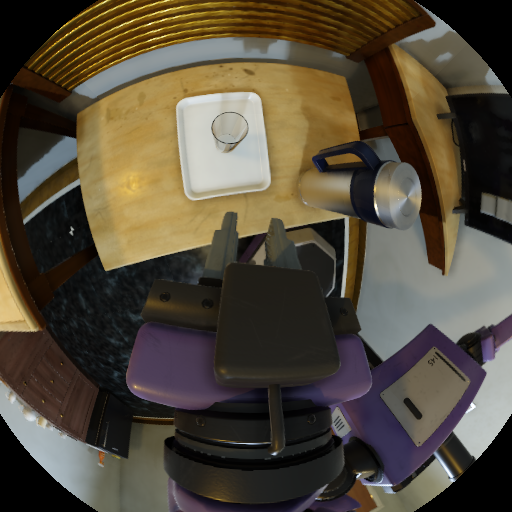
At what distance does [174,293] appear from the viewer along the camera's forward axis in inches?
2.65

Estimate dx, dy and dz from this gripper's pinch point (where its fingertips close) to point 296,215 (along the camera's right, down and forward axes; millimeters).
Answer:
(114, -86, 321)

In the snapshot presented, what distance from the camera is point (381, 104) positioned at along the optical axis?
297 millimetres

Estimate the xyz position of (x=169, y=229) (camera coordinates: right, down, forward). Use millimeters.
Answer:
(-217, -66, 416)

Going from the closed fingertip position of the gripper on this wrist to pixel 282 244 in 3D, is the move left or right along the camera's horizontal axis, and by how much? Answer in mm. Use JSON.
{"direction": "right", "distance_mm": 21}

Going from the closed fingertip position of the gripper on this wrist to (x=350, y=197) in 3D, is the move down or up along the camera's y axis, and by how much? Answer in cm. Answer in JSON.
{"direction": "up", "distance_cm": 7.1}

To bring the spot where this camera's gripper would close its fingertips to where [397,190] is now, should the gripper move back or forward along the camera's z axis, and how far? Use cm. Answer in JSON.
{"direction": "forward", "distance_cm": 2.4}

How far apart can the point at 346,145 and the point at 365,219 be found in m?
0.126

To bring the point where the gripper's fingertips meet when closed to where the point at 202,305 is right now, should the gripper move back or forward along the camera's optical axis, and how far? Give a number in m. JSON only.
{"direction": "back", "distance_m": 0.090}

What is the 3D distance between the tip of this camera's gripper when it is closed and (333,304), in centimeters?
10.0

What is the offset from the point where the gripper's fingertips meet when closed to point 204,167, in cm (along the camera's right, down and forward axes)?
(-11.8, -18.5, 22.5)

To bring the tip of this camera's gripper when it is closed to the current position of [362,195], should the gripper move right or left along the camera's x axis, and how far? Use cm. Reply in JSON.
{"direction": "right", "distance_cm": 16.2}

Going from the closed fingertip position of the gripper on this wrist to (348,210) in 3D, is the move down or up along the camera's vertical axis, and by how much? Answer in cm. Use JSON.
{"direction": "up", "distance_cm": 5.7}

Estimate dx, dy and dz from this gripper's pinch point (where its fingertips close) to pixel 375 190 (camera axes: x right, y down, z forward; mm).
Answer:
(170, -67, 47)

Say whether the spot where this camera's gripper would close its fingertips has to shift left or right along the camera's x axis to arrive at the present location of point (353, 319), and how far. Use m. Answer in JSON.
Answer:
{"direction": "right", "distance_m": 0.049}

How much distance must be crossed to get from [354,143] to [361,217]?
0.404ft

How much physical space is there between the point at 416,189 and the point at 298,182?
29.3cm

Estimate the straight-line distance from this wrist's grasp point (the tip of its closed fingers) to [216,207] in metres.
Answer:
0.300

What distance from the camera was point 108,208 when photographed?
0.353 m

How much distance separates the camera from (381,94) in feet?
0.905
